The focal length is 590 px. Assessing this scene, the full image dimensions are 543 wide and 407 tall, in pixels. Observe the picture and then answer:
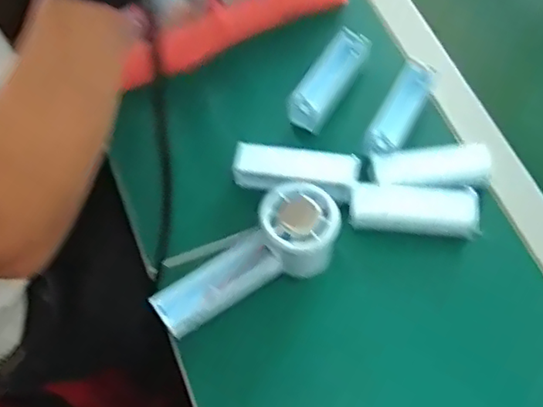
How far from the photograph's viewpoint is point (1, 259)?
0.427m

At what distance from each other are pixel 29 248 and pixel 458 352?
369 mm

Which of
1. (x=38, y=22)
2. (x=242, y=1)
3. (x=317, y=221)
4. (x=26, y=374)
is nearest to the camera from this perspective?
(x=38, y=22)

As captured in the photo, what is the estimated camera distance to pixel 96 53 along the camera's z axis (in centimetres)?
39.1

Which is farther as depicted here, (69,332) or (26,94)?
(69,332)

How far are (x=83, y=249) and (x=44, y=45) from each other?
27.4 centimetres

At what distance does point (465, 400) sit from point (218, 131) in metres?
0.365

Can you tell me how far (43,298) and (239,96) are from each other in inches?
11.13

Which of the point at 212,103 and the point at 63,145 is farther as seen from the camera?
the point at 212,103

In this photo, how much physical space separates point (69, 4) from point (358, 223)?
25.7 cm

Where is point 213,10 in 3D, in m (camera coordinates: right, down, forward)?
(-0.051, -0.175, 0.561)

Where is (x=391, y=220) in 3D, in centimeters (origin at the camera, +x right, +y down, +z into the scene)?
(9.9, 1.4, 47.8)

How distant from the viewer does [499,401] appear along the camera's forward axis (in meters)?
0.499

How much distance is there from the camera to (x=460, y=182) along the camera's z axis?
48.8 centimetres

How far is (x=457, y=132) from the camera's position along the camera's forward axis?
0.535 metres

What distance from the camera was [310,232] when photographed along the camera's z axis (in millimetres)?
434

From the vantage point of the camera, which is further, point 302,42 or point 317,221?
point 302,42

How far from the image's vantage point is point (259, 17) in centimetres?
59.7

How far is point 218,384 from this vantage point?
526 millimetres

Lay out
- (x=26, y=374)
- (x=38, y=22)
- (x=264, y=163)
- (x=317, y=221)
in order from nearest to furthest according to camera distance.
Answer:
(x=38, y=22)
(x=317, y=221)
(x=264, y=163)
(x=26, y=374)

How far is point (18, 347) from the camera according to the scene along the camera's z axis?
1.960 feet

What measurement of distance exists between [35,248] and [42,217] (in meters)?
0.038

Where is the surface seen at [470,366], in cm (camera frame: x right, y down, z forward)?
(18.2, 14.9, 51.7)
